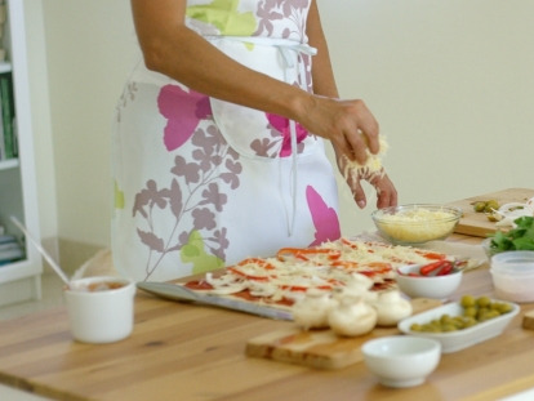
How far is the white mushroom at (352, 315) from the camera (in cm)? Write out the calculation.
Edge pixels: (327, 317), (377, 317)
Actual size ≈ 7.7 cm
Apparent size = 377 - 327 = 50 px
Focal length ≈ 1660 px
Distance from the camera = focal length * actual size / apparent size = 1660 * 7.7 / 50 = 255.6 cm
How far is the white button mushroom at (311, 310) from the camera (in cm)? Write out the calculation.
Edge pixels: (292, 306), (336, 305)
Actual size ≈ 6.9 cm
Apparent size = sqrt((336 - 292)^2 + (306 - 305)^2) = 44 px
Distance from the camera = focal length * actual size / apparent size = 1660 * 6.9 / 44 = 260.3 cm
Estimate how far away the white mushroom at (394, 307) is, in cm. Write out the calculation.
Edge pixels: (372, 304), (411, 305)
Actual size ≈ 6.3 cm
Apparent size = sqrt((411 - 372)^2 + (305 - 304)^2) = 39 px
Distance from the camera = focal length * actual size / apparent size = 1660 * 6.3 / 39 = 268.2 cm
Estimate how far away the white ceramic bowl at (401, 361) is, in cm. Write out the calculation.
Edge pixels: (362, 354), (441, 354)
Actual size ≈ 11.5 cm
Apparent size = 441 - 362 = 79 px
Distance from the camera = focal length * actual size / apparent size = 1660 * 11.5 / 79 = 241.6 cm
